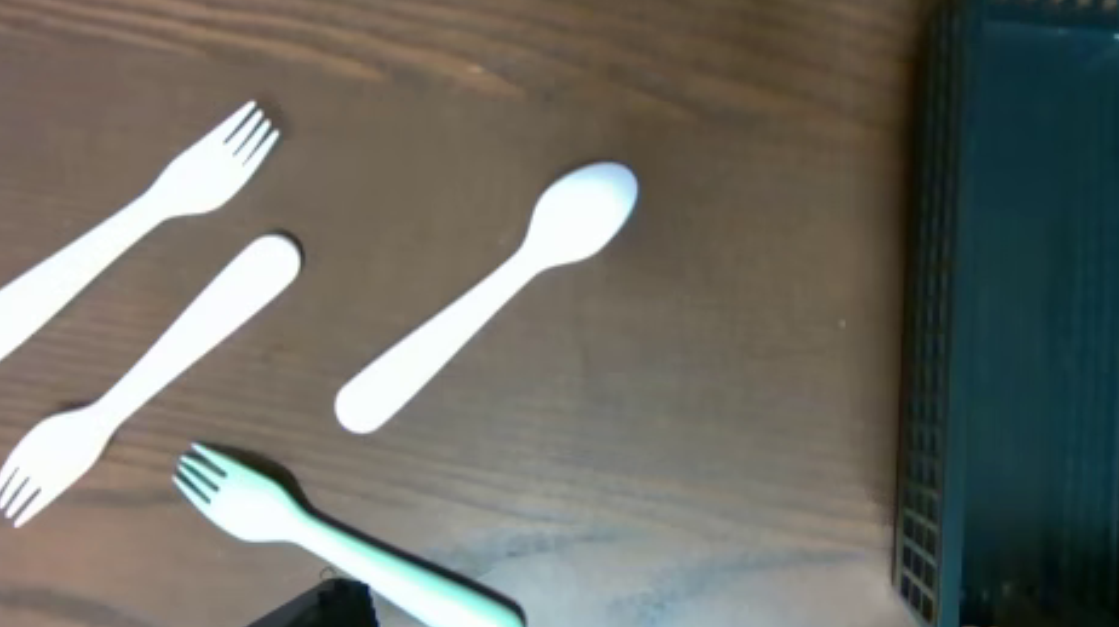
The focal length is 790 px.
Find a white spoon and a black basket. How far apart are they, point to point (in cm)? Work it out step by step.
White spoon: at (582, 211), depth ≈ 33.3 cm
Black basket: at (1110, 371), depth ≈ 34.8 cm
Difference in the image plane ≈ 24.3 cm
Depth difference = 34.8 − 33.3 = 1.5 cm
Total distance = √(difference in the image plane² + depth difference²) = √(24.3² + 1.5²) = 24.3 cm
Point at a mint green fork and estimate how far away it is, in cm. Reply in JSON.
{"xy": [248, 504], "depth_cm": 31.8}
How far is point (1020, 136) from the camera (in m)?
0.350
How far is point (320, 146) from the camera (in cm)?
33.4
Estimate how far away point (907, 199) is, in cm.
35.0
